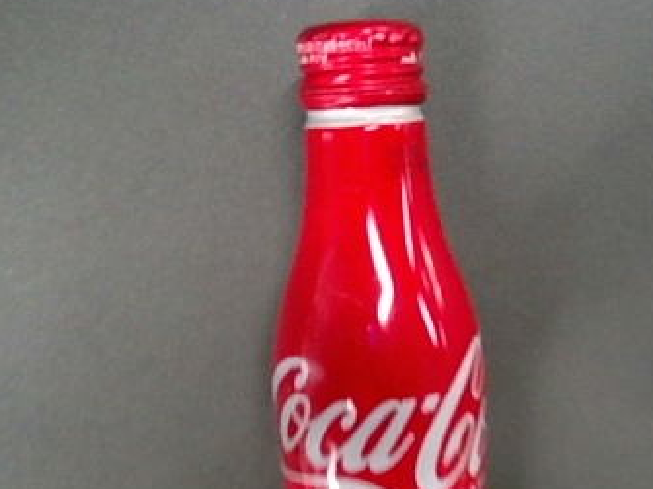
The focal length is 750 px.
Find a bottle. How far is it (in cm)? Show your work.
Position in the image: (381, 376)
Edge pixels: (276, 404), (485, 397)
Apparent size = sqrt((485 - 276)^2 + (404 - 397)^2) = 209 px
Actual size ≈ 4.5 cm
Distance from the camera = focal length * actual size / apparent size = 750 * 4.5 / 209 = 16.1 cm
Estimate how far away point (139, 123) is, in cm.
18.4
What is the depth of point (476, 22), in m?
0.184
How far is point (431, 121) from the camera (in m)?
0.189
